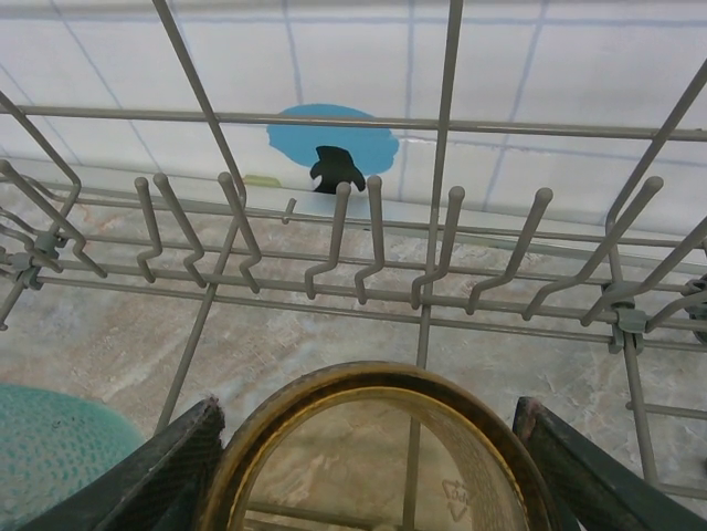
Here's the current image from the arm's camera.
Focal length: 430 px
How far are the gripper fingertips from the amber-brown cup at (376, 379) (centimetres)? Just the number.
1.6
